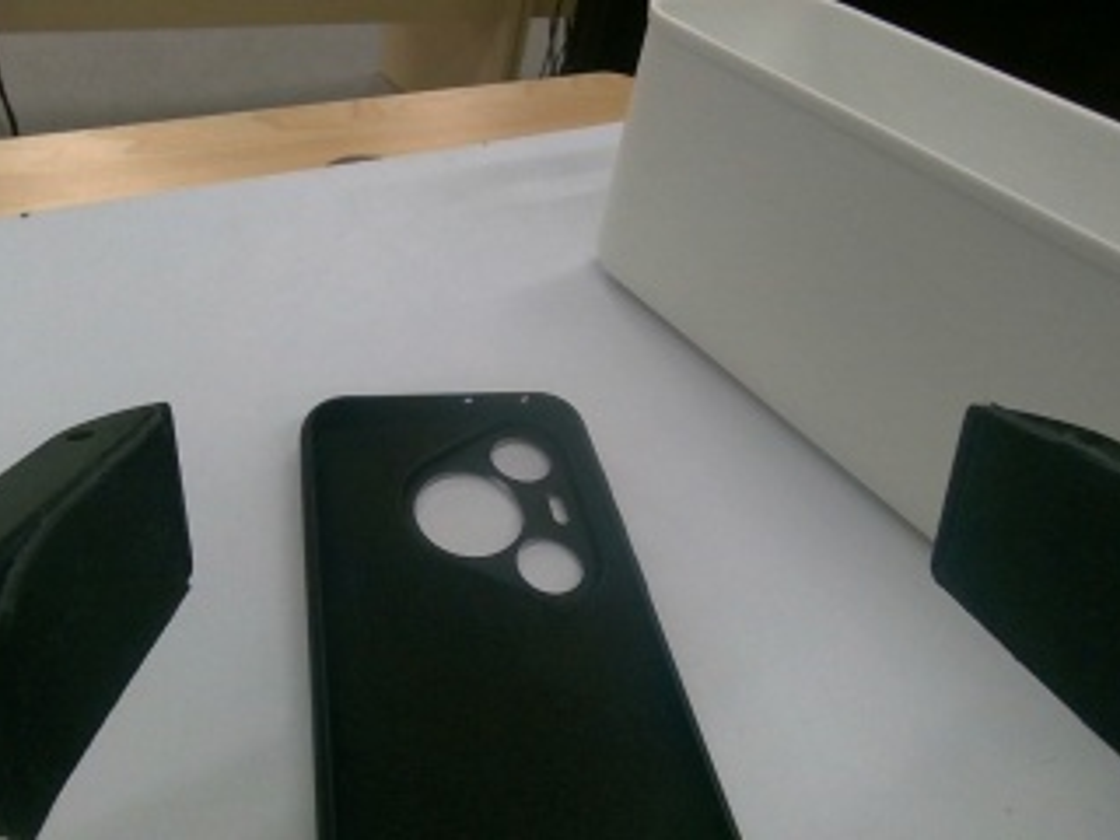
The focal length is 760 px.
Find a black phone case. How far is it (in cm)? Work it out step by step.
Pixel: (491, 631)
Opposite edges: (309, 624), (656, 614)
Apparent size = √((656 − 309)² + (624 − 614)²) = 347 px
Physical size ≈ 8.2 cm
Depth = focal length × physical size / apparent size = 760 × 8.2 / 347 = 18.0 cm
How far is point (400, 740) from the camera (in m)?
0.155
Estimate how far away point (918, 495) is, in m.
0.213
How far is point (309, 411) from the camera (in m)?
0.219
